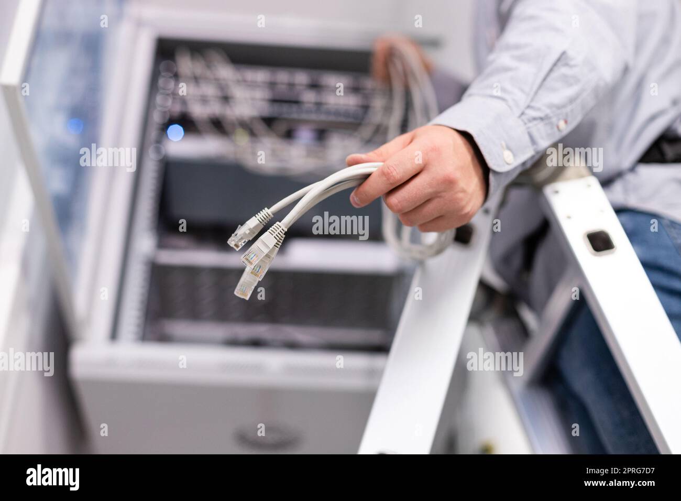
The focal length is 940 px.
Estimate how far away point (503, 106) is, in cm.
78.4
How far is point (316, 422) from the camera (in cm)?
115.6
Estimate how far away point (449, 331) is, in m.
0.836
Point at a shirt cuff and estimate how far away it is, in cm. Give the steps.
Pixel: (492, 135)
Edges: (461, 101), (521, 170)
Span in the image = √((521 − 461)² + (170 − 101)²) = 91 px
True span ≈ 7.5 cm
Depth = focal length × true span / span in the image = 940 × 7.5 / 91 = 77.5 cm
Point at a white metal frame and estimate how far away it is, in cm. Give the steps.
Pixel: (426, 347)
Edges: (387, 452), (492, 202)
Span in the image = √((492 − 387)² + (452 − 202)²) = 271 px
True span ≈ 23.9 cm
Depth = focal length × true span / span in the image = 940 × 23.9 / 271 = 82.9 cm
